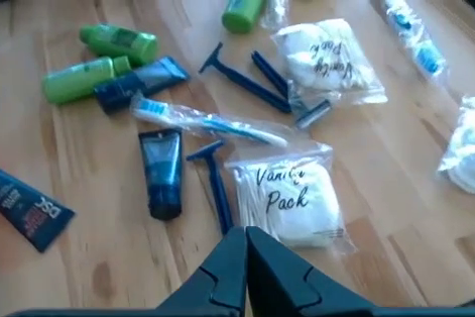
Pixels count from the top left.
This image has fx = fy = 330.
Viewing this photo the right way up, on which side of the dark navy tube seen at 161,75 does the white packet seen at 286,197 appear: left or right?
right
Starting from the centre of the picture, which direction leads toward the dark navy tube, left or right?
left
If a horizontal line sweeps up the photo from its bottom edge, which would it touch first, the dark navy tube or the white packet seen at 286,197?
the white packet
